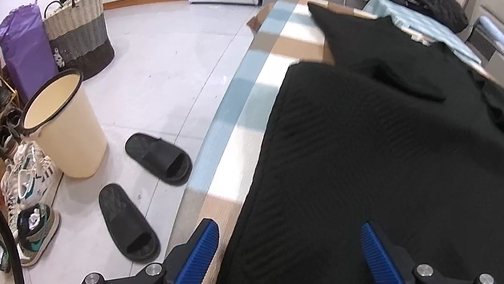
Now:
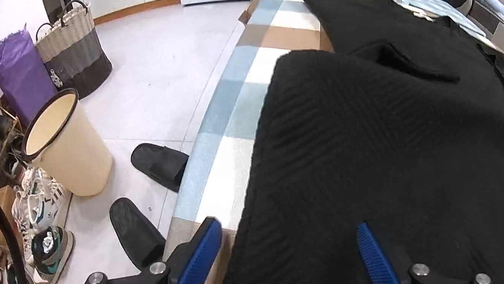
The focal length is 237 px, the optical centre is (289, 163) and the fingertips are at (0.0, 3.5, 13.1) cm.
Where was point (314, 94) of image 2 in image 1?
[317, 101]
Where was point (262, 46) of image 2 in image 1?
[272, 53]
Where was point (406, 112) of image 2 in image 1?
[396, 125]
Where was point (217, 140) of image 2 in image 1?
[228, 132]
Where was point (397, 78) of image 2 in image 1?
[390, 94]
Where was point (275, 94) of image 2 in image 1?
[284, 97]
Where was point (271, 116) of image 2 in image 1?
[279, 116]
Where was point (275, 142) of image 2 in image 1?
[281, 142]
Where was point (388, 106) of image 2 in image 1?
[381, 119]
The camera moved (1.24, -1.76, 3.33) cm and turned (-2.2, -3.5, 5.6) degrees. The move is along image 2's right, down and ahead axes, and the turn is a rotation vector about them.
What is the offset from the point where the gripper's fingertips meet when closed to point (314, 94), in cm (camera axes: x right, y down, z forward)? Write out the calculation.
Same point in image 1: (317, 101)
Lens distortion: small
Corrected for the turn = (317, 101) rotated by (2.2, 3.5, -5.6) degrees = (325, 87)
Disparity in x = 325 - 314 = 11 px
Pixels from centre = 325 - 289 = 36 px
Depth = (focal length × move right - pixels from centre × move ahead) / disparity = (237 × 1.24 - 36 × 3.33) / 11 = (293.88 - 119.88) / 11 = 174 / 11 = 15.8 cm
Right of the camera ≈ 1.8 cm
Down from the camera ≈ -4.8 cm
From the fingertips = (right, down, depth) - fingertips = (1.8, -4.8, 15.8) - (0.0, 3.5, 13.1) = (1.8, -8.3, 2.7) cm
Between the fingers? no
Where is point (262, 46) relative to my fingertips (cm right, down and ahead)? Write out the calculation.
Same point in image 1: (272, 53)
Lens distortion: large, but it has little effect on this depth
Corrected for the turn = (272, 53) rotated by (2.2, 3.5, -5.6) degrees = (275, 44)
Disparity in x = 275 - 262 = 13 px
Pixels from centre = 275 - 289 = -14 px
Depth = (focal length × move right - pixels from centre × move ahead) / disparity = (237 × 1.24 - (-14) × 3.33) / 13 = (293.88 - (-46.62)) / 13 = 340.5 / 13 = 26.2 cm
Right of the camera ≈ -3.3 cm
Down from the camera ≈ -14.2 cm
From the fingertips = (right, down, depth) - fingertips = (-3.3, -14.2, 26.2) - (0.0, 3.5, 13.1) = (-3.3, -17.7, 13.1) cm
Between the fingers? no
